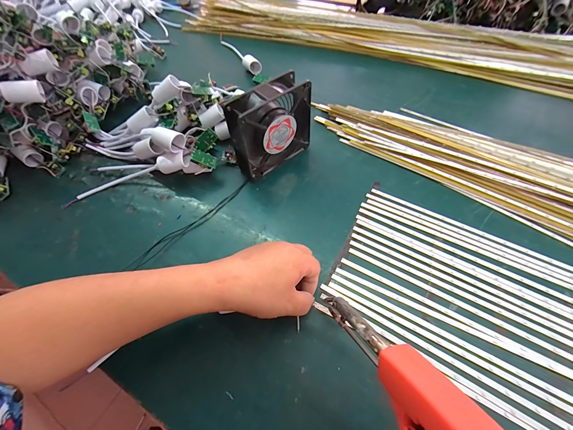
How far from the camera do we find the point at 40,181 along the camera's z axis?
45.2 cm

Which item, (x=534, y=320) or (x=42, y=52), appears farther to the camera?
(x=42, y=52)

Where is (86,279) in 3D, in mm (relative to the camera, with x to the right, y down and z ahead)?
(-180, 58, 241)

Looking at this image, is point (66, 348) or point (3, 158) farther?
point (3, 158)

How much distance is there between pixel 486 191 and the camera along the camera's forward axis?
0.378m

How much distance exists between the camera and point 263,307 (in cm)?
24.6

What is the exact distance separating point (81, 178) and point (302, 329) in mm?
429

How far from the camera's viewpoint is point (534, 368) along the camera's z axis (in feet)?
0.883

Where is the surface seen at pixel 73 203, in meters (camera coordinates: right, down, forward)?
(-0.331, -0.017, 0.415)

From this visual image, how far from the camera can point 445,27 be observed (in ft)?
2.008

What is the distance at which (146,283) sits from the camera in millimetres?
228

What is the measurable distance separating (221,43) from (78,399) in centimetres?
120.6

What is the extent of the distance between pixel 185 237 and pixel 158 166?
122 mm

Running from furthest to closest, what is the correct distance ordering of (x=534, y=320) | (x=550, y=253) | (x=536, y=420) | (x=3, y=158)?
(x=3, y=158) → (x=550, y=253) → (x=534, y=320) → (x=536, y=420)

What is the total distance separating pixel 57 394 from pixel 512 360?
127.4 centimetres

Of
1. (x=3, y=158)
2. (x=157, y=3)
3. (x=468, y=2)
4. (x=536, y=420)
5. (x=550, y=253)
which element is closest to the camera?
(x=536, y=420)

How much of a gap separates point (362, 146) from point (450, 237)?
19.1cm

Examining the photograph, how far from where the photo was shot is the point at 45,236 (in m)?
0.388

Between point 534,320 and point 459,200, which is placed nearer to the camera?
point 534,320

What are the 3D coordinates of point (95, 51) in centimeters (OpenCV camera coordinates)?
(-33.5, -28.7, 47.0)

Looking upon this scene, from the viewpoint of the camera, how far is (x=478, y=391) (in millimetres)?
261

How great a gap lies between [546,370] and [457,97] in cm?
44.7

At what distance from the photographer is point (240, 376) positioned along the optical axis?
10.97 inches
